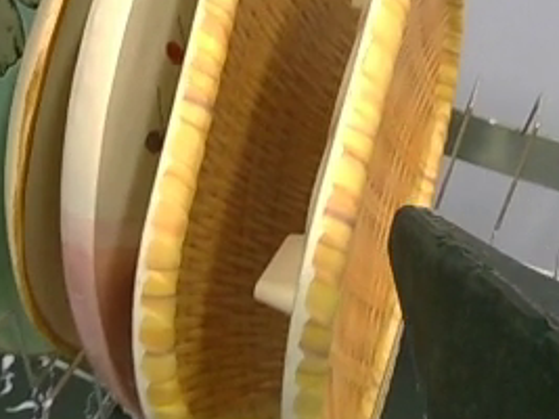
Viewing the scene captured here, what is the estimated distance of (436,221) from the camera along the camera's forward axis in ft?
0.448

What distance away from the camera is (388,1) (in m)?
0.197

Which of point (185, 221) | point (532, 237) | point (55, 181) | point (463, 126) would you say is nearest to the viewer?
point (185, 221)

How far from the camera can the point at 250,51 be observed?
9.45 inches

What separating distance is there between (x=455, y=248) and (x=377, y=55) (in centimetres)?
8.2

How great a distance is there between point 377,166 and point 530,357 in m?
0.117

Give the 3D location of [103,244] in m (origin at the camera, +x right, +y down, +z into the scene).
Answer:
(-0.045, 0.009, 0.205)

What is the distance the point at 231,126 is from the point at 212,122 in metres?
0.027

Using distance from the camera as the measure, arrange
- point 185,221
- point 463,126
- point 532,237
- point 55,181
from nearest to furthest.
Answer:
point 185,221 → point 55,181 → point 463,126 → point 532,237

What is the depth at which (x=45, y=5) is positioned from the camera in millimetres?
216

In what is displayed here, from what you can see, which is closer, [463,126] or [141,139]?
[141,139]

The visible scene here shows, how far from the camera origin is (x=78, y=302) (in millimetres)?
218

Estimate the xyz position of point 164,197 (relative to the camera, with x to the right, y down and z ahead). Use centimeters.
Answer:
(-2.8, -0.3, 19.6)

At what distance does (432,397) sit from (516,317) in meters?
0.038

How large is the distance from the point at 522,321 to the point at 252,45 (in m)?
0.160

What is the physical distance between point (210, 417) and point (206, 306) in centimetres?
3.1

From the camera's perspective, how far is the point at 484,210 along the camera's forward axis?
0.725m

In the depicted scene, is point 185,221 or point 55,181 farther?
point 55,181

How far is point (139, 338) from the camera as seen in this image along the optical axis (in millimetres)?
198

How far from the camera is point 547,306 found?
0.328 ft

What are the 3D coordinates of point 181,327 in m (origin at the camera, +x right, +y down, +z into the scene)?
(-0.025, 0.029, 0.208)

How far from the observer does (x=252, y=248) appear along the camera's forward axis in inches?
10.56
